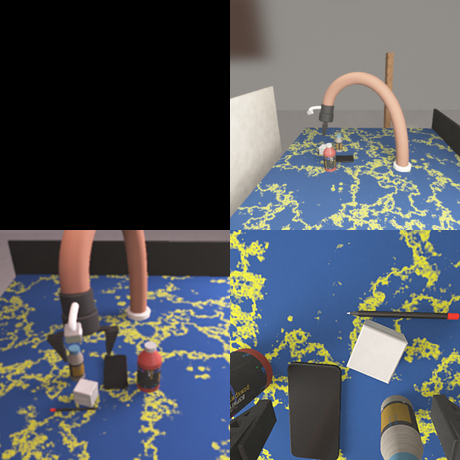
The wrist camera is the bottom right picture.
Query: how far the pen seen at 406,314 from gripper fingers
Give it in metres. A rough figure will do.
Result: About 0.15 metres.
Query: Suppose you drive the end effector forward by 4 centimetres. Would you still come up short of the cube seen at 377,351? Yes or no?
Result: Yes.
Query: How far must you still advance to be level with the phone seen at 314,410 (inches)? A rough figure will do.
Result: Around 5 inches forward.
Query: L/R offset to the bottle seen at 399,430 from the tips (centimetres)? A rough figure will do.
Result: Should be 4 centimetres right.
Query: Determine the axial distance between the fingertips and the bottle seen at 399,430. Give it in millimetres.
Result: Approximately 52 millimetres.
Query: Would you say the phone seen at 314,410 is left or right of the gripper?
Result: I'm going with left.
